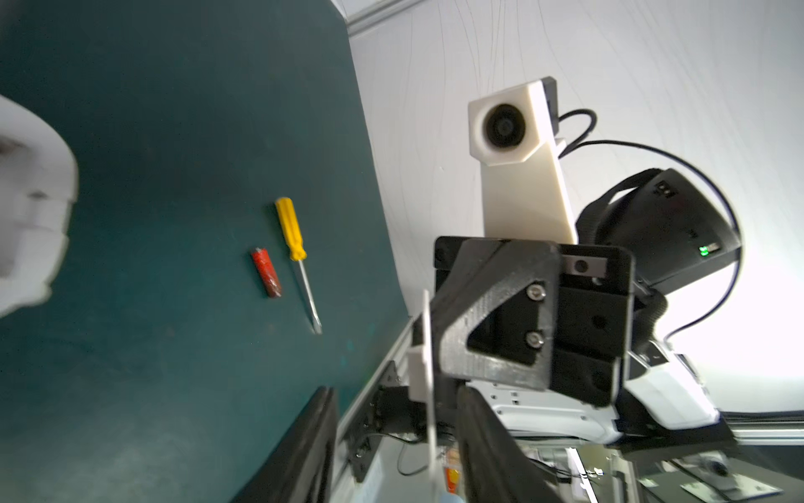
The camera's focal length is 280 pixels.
[request] how far left or right do the fingers have to go to be in line with the yellow-handled screwdriver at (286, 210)
[reply] 12.7cm left
